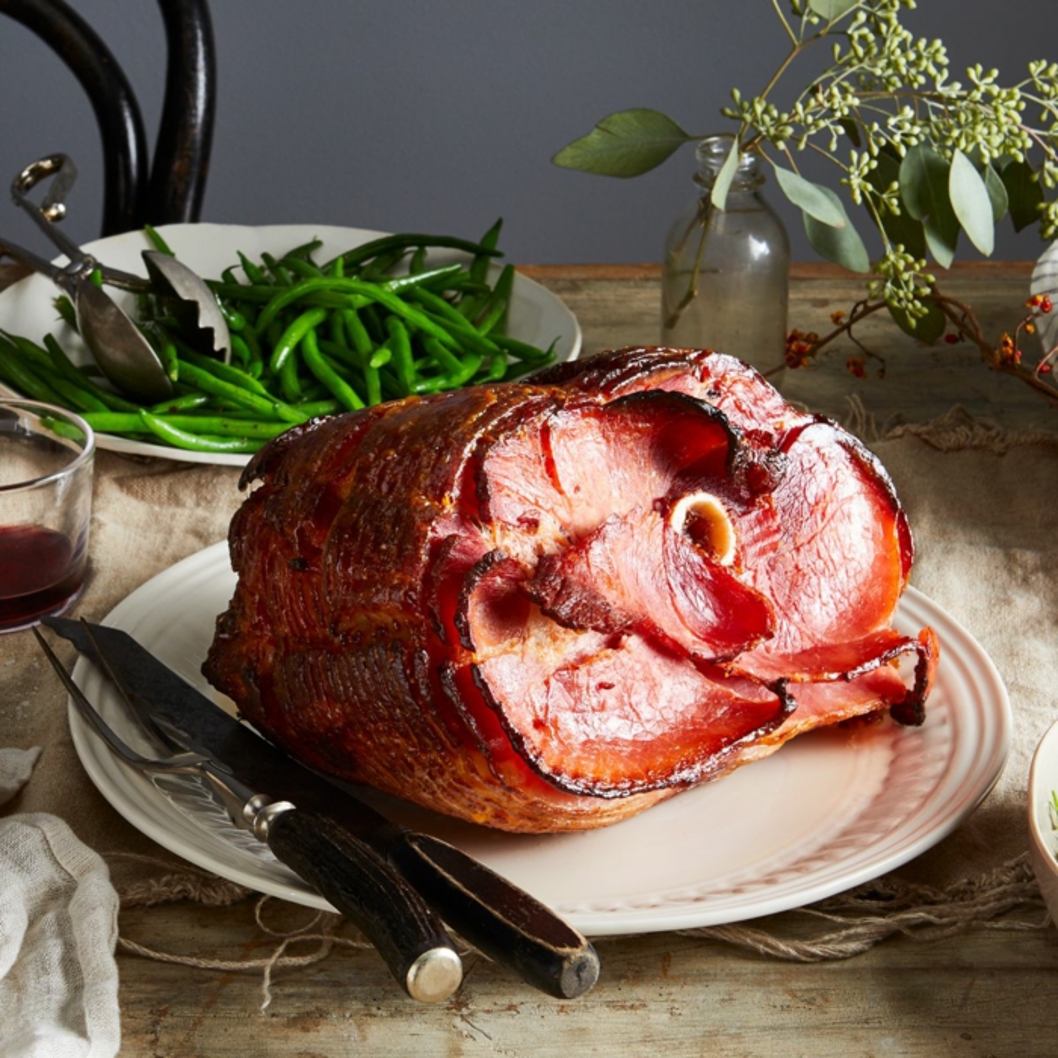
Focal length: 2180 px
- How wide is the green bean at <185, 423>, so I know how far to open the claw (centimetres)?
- Approx. 0.7 centimetres.
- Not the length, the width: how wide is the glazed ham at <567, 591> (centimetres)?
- Approx. 16.0 centimetres.
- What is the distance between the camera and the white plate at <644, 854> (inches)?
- Approx. 30.4 inches.
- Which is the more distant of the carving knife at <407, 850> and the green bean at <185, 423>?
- The green bean.
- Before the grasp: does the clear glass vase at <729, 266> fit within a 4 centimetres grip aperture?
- No.
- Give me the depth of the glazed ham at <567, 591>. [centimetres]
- Approx. 73.8 centimetres.
